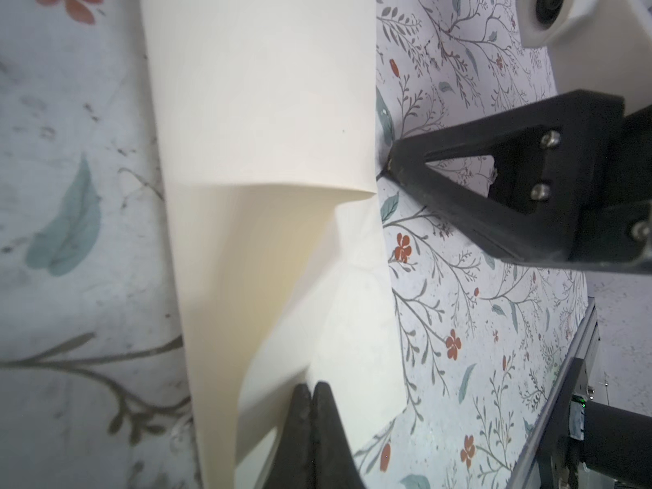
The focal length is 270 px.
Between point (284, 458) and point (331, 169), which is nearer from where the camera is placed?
point (284, 458)

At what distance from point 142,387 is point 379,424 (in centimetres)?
10.1

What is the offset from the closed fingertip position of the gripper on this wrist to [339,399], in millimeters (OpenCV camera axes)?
(11, 9, 17)

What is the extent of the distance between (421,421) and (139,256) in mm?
152

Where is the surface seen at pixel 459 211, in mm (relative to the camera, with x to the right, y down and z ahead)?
(60, -14, 128)

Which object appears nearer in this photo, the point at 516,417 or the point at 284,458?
the point at 284,458

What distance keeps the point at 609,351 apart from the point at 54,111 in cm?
78.5

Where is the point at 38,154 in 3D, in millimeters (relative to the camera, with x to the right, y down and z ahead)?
(-65, -19, 58)

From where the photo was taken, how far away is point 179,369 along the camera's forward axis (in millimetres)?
74

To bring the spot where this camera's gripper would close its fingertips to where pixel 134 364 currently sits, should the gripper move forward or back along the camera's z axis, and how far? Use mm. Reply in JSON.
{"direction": "back", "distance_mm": 27}

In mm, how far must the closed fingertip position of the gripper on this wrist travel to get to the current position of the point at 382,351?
49

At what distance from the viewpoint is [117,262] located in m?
0.066

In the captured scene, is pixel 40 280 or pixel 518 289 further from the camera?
pixel 518 289

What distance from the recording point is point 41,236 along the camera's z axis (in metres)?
0.058

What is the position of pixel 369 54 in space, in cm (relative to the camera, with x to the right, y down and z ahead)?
(2.2, -9.0, 13.9)

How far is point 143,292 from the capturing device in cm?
7.0

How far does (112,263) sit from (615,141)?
180mm

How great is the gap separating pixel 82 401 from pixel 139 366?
12 mm

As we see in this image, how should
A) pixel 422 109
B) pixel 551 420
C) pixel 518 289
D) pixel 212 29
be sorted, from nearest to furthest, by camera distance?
1. pixel 212 29
2. pixel 422 109
3. pixel 518 289
4. pixel 551 420

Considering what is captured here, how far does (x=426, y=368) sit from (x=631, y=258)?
0.096 metres

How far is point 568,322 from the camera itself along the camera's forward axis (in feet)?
1.282

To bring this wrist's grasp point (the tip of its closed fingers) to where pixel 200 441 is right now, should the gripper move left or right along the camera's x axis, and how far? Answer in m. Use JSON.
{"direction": "left", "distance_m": 0.030}

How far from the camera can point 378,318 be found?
0.130 meters

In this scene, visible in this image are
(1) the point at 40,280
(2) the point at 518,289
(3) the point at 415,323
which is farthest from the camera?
(2) the point at 518,289

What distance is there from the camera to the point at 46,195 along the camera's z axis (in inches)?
2.30

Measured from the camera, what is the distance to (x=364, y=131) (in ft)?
0.433

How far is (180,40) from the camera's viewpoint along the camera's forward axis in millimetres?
77
